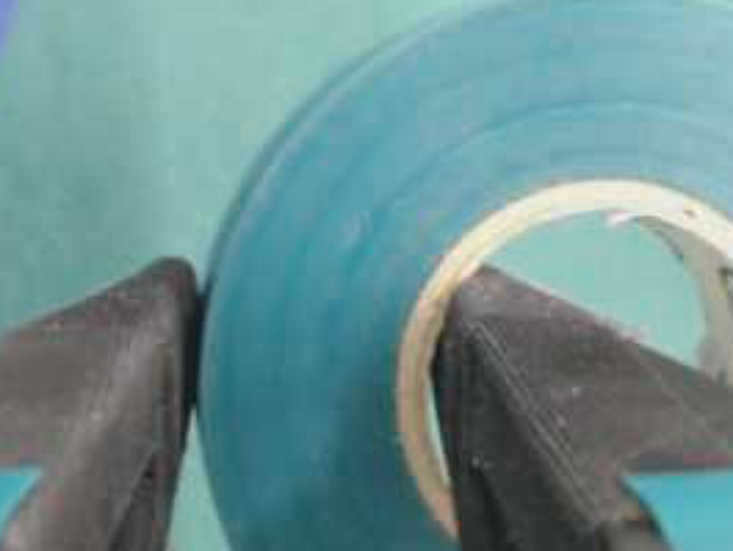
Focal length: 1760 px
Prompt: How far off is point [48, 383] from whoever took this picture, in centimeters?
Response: Roughly 12.0 centimeters

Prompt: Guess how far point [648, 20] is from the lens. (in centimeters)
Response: Roughly 13.9 centimeters

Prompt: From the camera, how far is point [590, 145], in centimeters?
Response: Roughly 14.0 centimeters

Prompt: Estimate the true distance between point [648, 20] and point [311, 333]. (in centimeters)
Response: Roughly 3.6 centimeters

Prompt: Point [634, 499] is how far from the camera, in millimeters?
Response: Roughly 89 millimeters

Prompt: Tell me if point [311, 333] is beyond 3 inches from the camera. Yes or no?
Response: Yes

